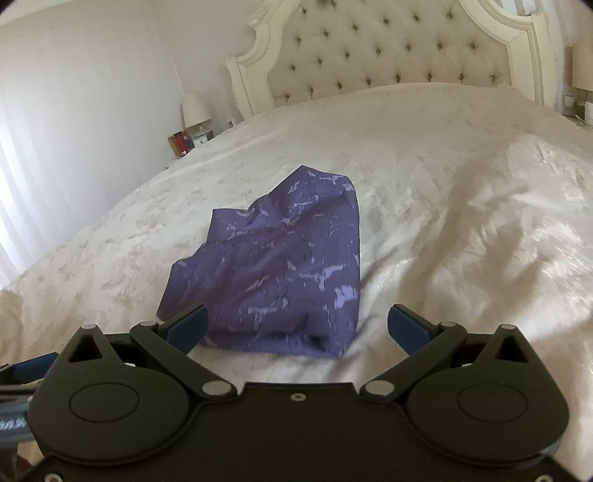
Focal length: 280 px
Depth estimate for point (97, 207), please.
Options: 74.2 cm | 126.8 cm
126.8 cm
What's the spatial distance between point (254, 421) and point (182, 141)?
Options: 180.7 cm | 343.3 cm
180.7 cm
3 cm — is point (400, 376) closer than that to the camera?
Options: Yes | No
No
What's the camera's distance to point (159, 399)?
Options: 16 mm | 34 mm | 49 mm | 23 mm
49 mm
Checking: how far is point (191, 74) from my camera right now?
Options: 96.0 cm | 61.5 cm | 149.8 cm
149.8 cm
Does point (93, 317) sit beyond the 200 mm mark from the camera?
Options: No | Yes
Yes
